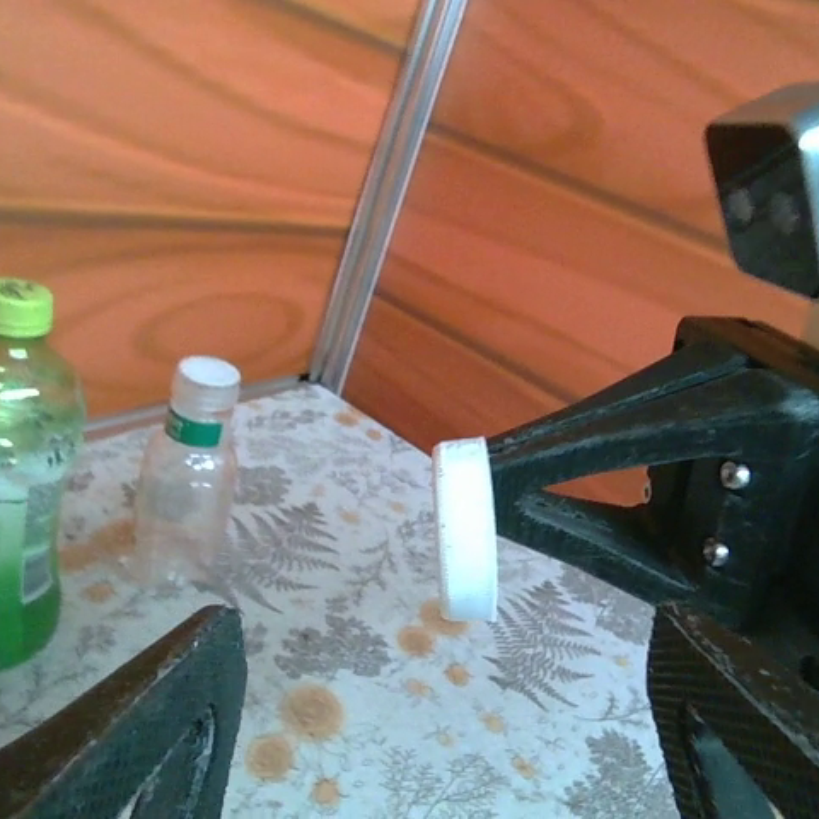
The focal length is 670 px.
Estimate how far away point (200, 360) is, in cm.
42.4
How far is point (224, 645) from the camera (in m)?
0.09
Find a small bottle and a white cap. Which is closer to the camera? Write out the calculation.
Small bottle: pixel (190, 461), depth ≈ 42.5 cm
White cap: pixel (459, 461), depth ≈ 14.6 cm
Compare the depths: 14.6 < 42.5
Closer to the camera: white cap
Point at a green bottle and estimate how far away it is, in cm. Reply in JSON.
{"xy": [4, 410], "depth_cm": 30.2}
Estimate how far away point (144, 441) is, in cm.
60.6
